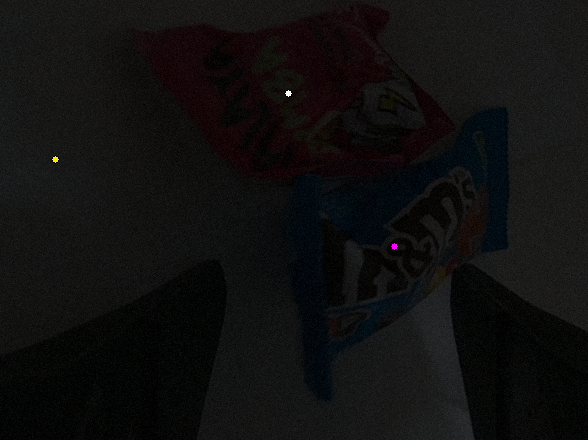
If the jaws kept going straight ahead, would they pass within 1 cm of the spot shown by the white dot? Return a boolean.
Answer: false
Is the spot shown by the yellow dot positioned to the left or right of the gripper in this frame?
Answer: Left for the spot shown by the yellow dot.
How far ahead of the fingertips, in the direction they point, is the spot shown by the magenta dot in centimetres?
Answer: Approx. 0.9 cm.
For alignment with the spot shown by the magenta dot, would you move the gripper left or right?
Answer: Right.
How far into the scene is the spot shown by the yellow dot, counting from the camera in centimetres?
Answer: It's 12.9 cm away.
